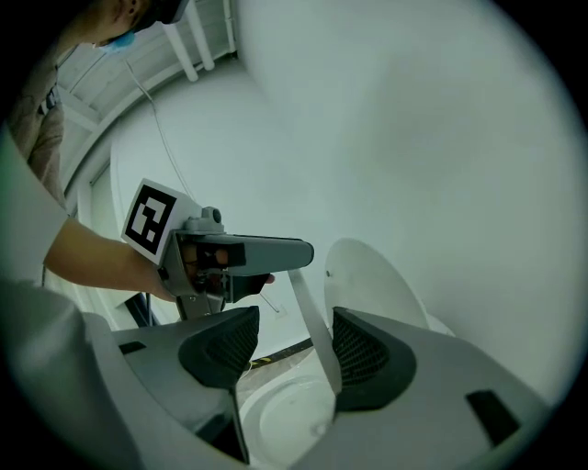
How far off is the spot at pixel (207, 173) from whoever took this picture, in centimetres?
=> It's about 82.4 centimetres away.
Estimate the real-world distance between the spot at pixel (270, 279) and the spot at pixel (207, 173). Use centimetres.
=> The distance is about 98.5 centimetres.
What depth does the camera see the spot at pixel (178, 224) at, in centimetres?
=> Looks like 10.6 centimetres.
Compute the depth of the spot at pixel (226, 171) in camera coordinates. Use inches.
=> 33.2 inches.
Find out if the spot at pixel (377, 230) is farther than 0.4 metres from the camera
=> Yes
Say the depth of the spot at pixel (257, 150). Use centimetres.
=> The depth is 87.5 centimetres.
